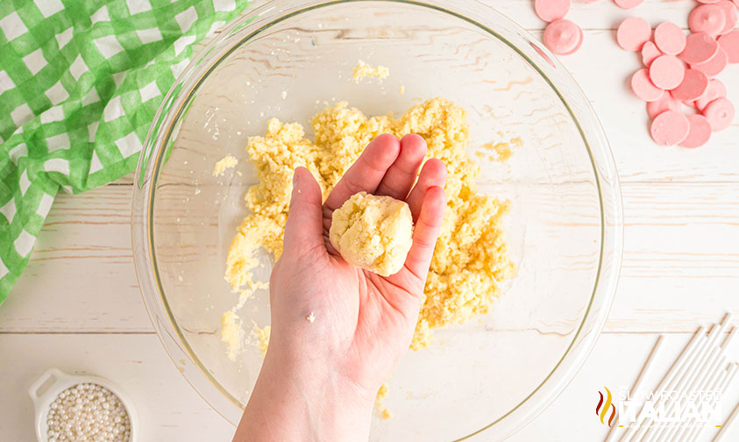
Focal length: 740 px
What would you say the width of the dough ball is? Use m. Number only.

0.049

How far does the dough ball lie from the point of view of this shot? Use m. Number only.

0.425

